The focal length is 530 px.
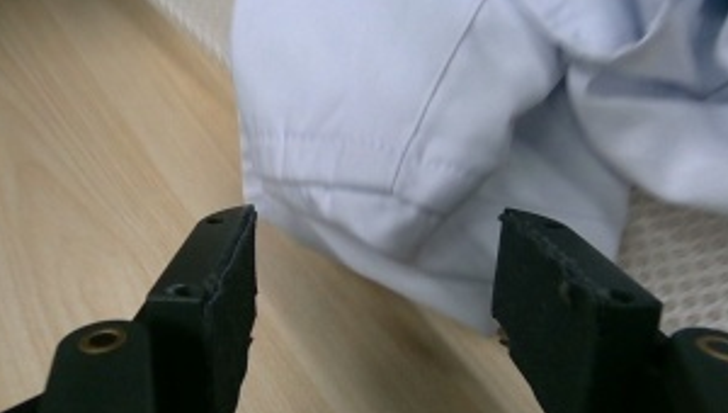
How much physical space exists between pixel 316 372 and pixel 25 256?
100 mm

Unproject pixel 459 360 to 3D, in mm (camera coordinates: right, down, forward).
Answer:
(23, 37, 128)

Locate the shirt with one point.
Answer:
(382, 120)

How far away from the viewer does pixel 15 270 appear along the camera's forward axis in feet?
0.505

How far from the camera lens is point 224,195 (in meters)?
0.155

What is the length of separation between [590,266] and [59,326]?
140mm

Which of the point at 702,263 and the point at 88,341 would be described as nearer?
the point at 88,341

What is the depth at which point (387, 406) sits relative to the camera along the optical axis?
126 millimetres

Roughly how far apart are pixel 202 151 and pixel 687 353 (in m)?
0.137

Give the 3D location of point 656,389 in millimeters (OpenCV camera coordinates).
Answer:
(36, 23, 68)

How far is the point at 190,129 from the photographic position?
16.7 centimetres

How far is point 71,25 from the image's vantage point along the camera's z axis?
0.196m

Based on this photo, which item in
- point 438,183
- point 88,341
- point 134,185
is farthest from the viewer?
point 134,185

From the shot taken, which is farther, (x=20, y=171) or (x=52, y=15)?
(x=52, y=15)

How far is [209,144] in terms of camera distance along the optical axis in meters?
0.164

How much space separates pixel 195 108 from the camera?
171mm

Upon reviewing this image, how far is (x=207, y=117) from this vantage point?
168 mm
